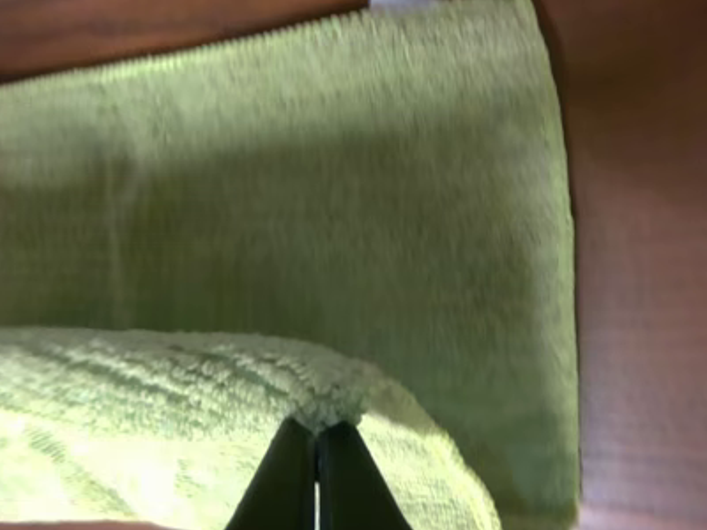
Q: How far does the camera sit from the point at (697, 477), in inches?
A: About 6.1 in
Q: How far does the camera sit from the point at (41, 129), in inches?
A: About 8.3 in
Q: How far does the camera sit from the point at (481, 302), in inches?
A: About 6.5 in
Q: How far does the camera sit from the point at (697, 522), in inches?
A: About 6.2 in
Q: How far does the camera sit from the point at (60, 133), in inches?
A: About 8.2 in
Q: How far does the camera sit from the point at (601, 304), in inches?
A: About 6.0 in
